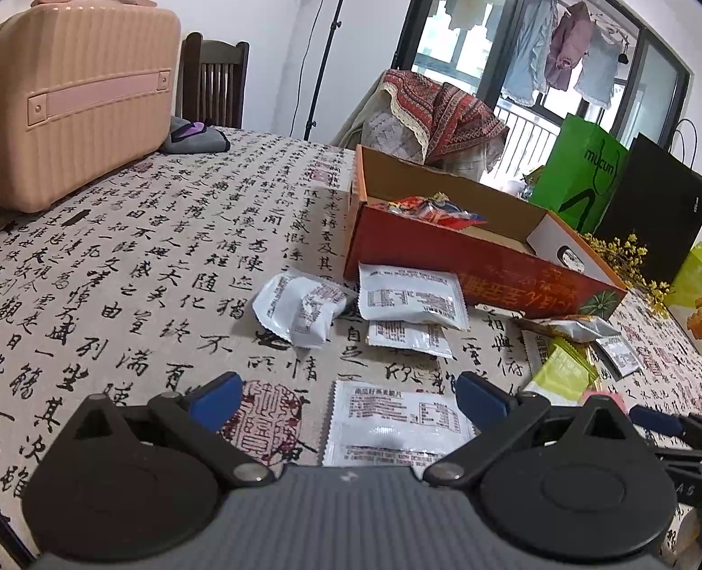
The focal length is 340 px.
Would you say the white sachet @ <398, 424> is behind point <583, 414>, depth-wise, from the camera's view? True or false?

True

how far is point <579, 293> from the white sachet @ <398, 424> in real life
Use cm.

Around 25.0 cm

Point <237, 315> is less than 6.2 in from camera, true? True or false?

False

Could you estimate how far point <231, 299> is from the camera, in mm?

Around 232 mm

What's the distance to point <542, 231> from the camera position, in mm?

Around 471 mm

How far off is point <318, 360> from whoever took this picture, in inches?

Around 8.2 in

